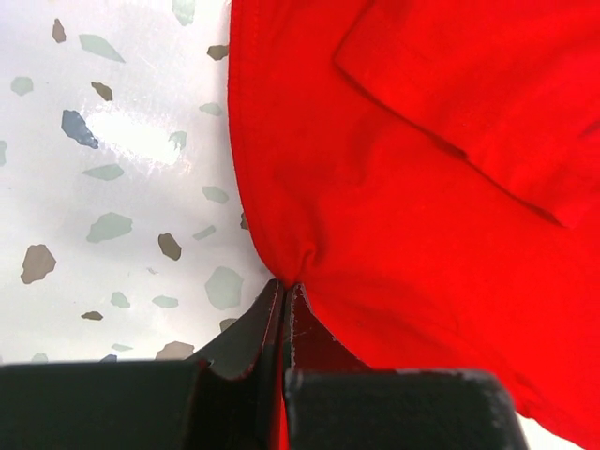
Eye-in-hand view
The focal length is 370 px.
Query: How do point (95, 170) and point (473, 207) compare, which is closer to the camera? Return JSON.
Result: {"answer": "point (95, 170)"}
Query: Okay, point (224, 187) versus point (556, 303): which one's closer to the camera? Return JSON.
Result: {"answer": "point (224, 187)"}
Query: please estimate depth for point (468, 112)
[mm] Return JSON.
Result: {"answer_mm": 152}
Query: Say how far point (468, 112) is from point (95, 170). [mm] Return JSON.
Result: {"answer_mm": 154}
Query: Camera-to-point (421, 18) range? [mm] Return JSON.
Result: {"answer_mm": 137}
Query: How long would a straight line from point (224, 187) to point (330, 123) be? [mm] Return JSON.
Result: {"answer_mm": 52}
